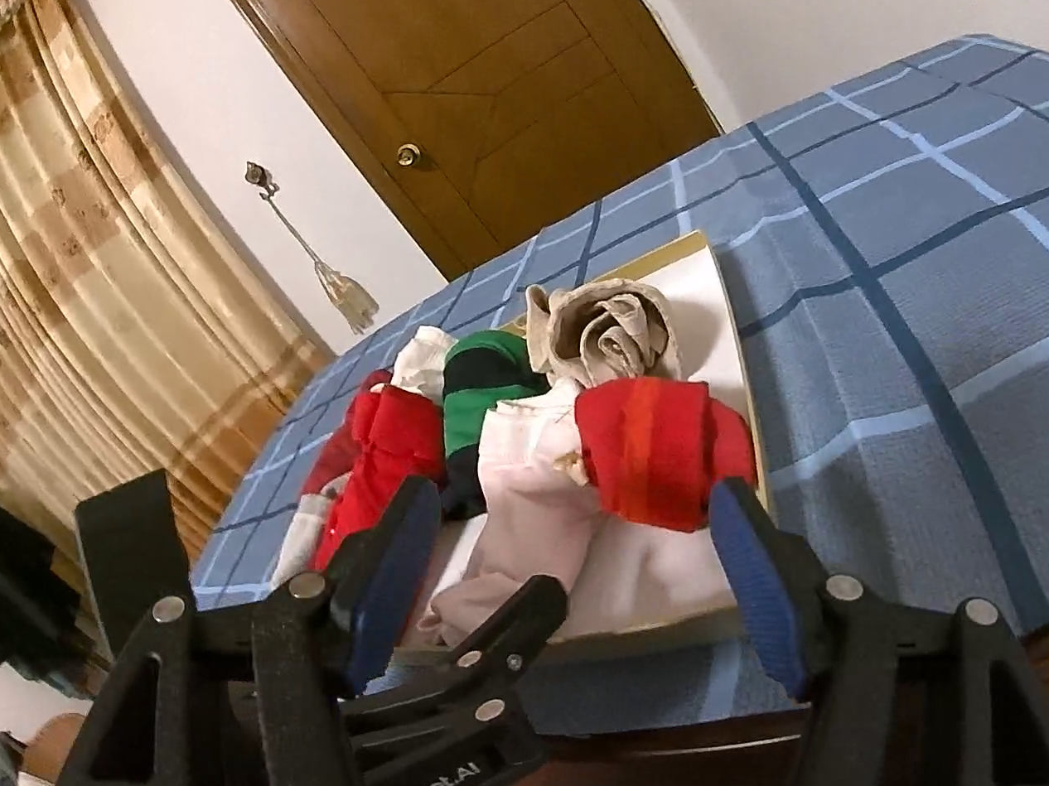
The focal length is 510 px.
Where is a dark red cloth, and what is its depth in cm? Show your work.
Pixel: (655, 440)
Endpoints: (653, 378), (684, 530)
Size in pixels = √((684 − 653)² + (530 − 378)²) = 155 px
True size ≈ 6.1 cm
Distance from the camera = focal length × true size ÷ size in pixels = 510 × 6.1 ÷ 155 = 20.1 cm
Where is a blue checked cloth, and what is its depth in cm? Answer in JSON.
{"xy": [973, 257], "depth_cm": 19.7}
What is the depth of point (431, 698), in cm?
10.1
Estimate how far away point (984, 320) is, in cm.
17.0
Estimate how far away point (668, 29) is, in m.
1.199
